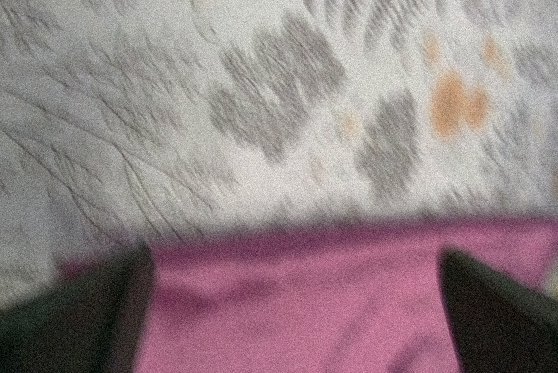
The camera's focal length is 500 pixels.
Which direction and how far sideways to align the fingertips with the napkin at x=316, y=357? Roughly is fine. Right 1 centimeter
